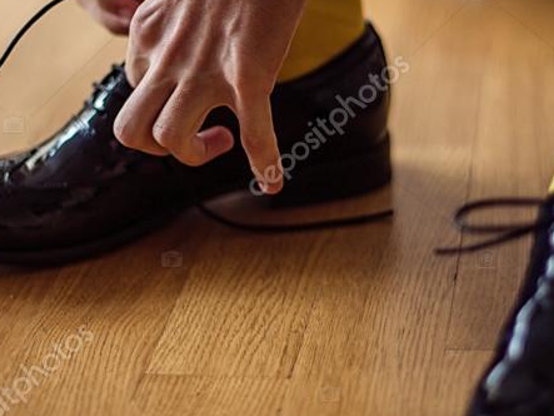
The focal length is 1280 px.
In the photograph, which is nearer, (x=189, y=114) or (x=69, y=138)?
(x=189, y=114)

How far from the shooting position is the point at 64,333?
789mm

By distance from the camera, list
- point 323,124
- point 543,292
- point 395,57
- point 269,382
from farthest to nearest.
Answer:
point 395,57 → point 323,124 → point 269,382 → point 543,292

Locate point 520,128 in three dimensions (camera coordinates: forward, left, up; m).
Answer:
(1.02, -0.20, 0.06)

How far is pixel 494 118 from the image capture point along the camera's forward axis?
104cm

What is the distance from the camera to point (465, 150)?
996mm

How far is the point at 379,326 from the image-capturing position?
781 mm

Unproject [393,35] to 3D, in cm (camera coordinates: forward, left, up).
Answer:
(121, -11, 16)

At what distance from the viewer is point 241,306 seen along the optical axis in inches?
31.9

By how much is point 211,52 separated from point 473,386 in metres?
0.24

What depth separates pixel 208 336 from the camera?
0.78m

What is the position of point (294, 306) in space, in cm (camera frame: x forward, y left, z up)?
(81, -1, -6)

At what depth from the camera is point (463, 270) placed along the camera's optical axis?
84cm

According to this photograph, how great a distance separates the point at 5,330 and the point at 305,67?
267 millimetres

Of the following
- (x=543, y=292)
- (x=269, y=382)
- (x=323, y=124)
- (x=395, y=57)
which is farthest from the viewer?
(x=395, y=57)

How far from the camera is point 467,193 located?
3.06 ft

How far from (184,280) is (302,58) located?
170 mm

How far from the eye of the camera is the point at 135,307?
32.1 inches

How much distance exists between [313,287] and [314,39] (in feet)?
0.56

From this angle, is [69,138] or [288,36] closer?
[288,36]

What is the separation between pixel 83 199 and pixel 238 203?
5.2 inches

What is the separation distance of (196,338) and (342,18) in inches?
9.8
